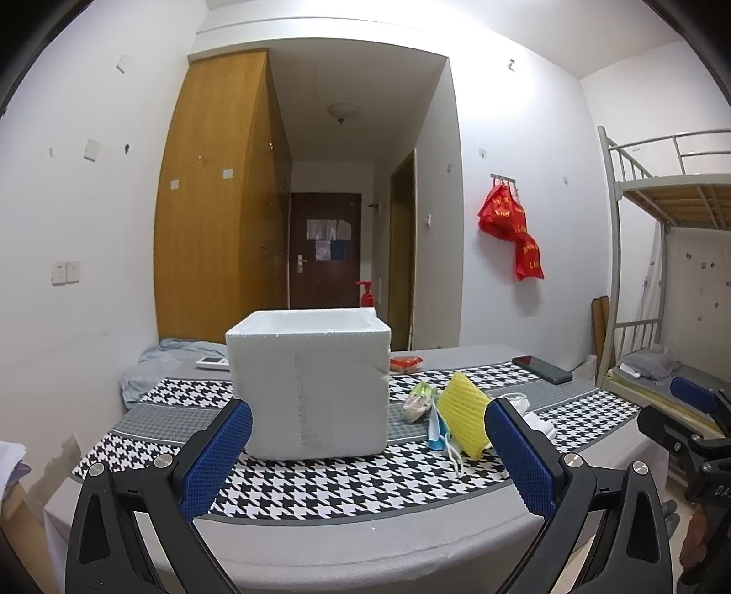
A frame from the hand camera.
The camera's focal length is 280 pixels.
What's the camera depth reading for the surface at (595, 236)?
1.70 meters
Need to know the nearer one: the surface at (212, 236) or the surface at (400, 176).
The surface at (212, 236)
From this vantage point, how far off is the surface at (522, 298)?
1.63 meters
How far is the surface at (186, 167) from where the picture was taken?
1.23 meters
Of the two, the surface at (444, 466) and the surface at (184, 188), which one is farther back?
The surface at (184, 188)
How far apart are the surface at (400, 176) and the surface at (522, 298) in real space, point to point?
1.79 meters
